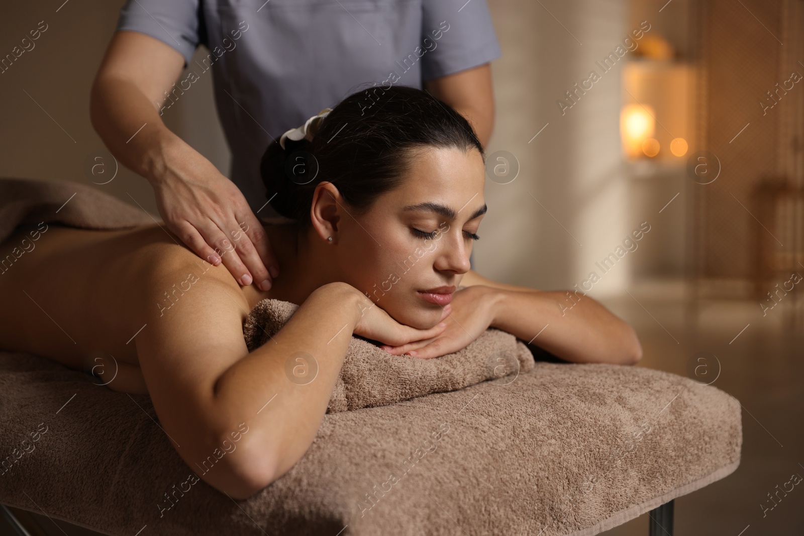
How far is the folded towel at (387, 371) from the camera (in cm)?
82.1
